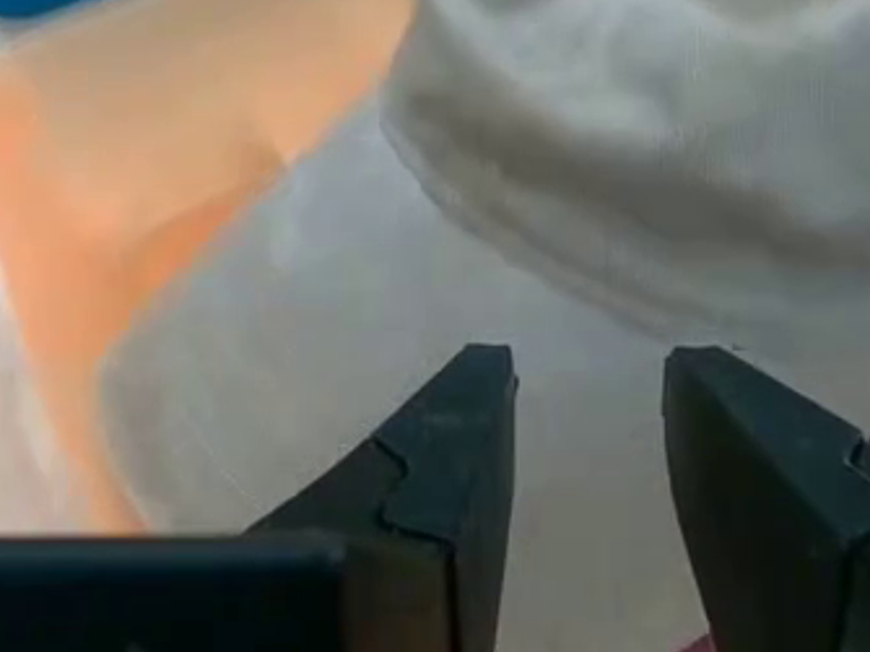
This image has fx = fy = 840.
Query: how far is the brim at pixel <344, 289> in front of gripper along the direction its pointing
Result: 3.4 centimetres.
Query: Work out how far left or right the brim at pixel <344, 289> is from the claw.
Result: Left 3.9 centimetres.
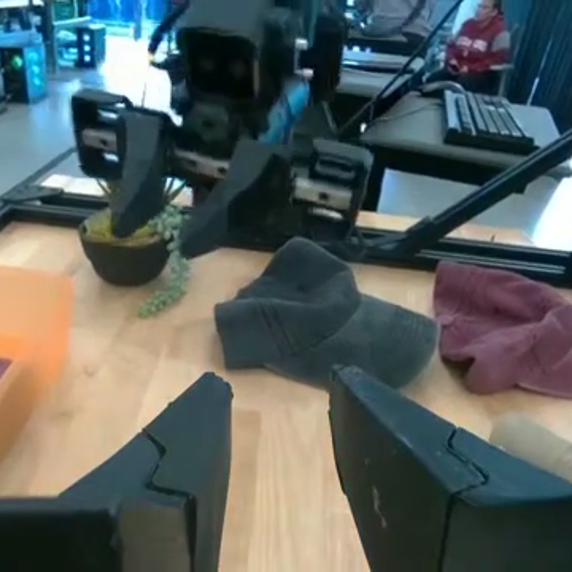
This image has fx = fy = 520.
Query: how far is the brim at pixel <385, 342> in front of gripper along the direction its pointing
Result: 30.5 centimetres.
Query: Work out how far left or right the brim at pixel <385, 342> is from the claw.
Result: Right 12.4 centimetres.
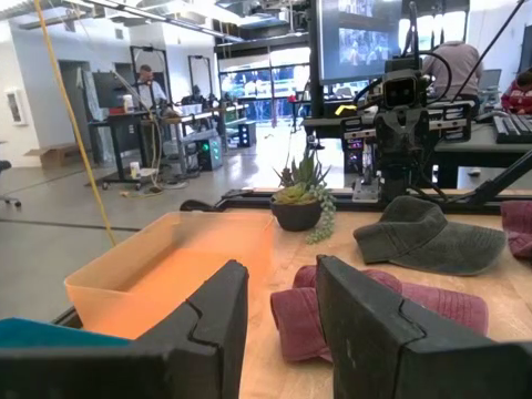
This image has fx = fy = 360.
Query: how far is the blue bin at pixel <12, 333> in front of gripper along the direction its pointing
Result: 17.3 centimetres.
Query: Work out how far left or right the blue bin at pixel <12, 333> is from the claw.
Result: Left 22.8 centimetres.
